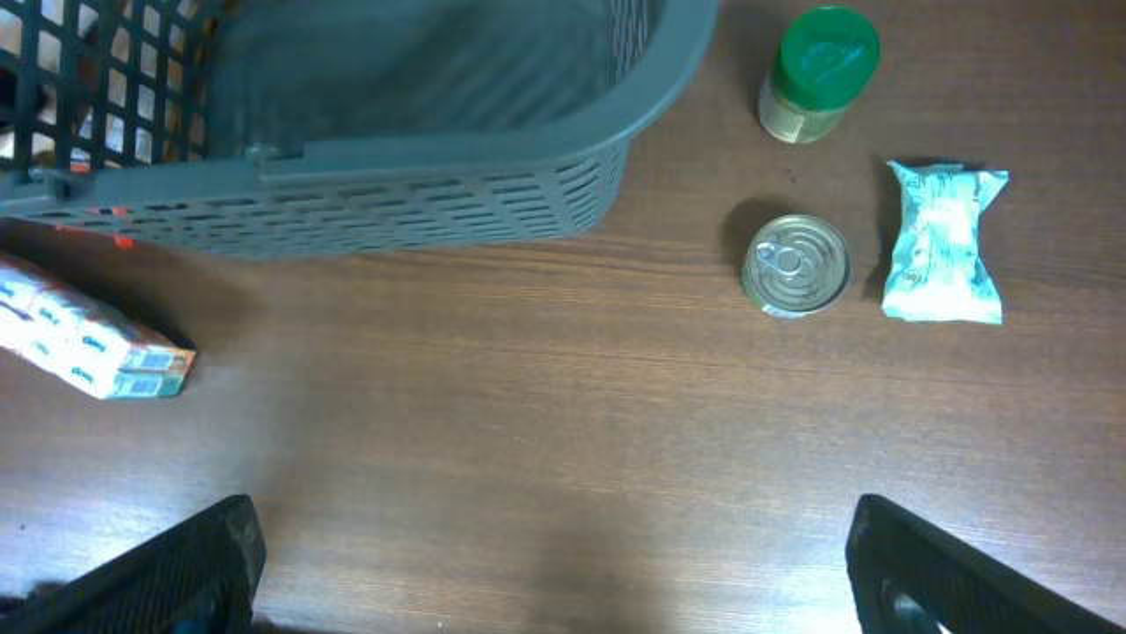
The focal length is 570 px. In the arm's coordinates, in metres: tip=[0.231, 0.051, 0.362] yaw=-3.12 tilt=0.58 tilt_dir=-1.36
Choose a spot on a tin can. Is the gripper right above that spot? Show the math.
Tin can: at (797, 266)
Spot straight below the gripper: (616, 420)
Gap right in the picture ~ 0.139 m
Gap up in the picture ~ 0.116 m
Picture right, in the arm's axes = (cos(yaw), sin(yaw)) = (cos(-3.12), sin(-3.12)) = (-1.000, -0.022)
Picture up, in the arm's axes = (-sin(yaw), cos(yaw)) = (0.022, -1.000)
Move = gap right * picture right + gap up * picture up = 0.139 * (-1.000, -0.022) + 0.116 * (0.022, -1.000) = (-0.136, -0.119) m
New position = tip + move = (0.231, 0.051) + (-0.136, -0.119) = (0.095, -0.068) m
Distance to move = sqrt((-0.136)**2 + (-0.119)**2) = 0.181 m
Lined up (within 0.02 m)? 0.181 >= 0.02, so no
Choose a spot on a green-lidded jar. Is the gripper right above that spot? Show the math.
Green-lidded jar: at (820, 71)
Spot straight below the gripper: (616, 420)
Gap right in the picture ~ 0.145 m
Gap up in the picture ~ 0.242 m
Picture right, in the arm's axes = (cos(yaw), sin(yaw)) = (cos(-3.12), sin(-3.12)) = (-1.000, -0.022)
Picture up, in the arm's axes = (-sin(yaw), cos(yaw)) = (0.022, -1.000)
Move = gap right * picture right + gap up * picture up = 0.145 * (-1.000, -0.022) + 0.242 * (0.022, -1.000) = (-0.140, -0.245) m
New position = tip + move = (0.231, 0.051) + (-0.140, -0.245) = (0.091, -0.194) m
Distance to move = sqrt((-0.140)**2 + (-0.245)**2) = 0.282 m
Lined up (within 0.02 m)? 0.282 >= 0.02, so no
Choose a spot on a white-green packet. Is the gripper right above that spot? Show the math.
White-green packet: at (945, 243)
Spot straight below the gripper: (616, 420)
Gap right in the picture ~ 0.245 m
Gap up in the picture ~ 0.131 m
Picture right, in the arm's axes = (cos(yaw), sin(yaw)) = (cos(-3.12), sin(-3.12)) = (-1.000, -0.022)
Picture up, in the arm's axes = (-sin(yaw), cos(yaw)) = (0.022, -1.000)
Move = gap right * picture right + gap up * picture up = 0.245 * (-1.000, -0.022) + 0.131 * (0.022, -1.000) = (-0.242, -0.136) m
New position = tip + move = (0.231, 0.051) + (-0.242, -0.136) = (-0.011, -0.085) m
Distance to move = sqrt((-0.242)**2 + (-0.136)**2) = 0.278 m
Lined up (within 0.02 m)? 0.278 >= 0.02, so no
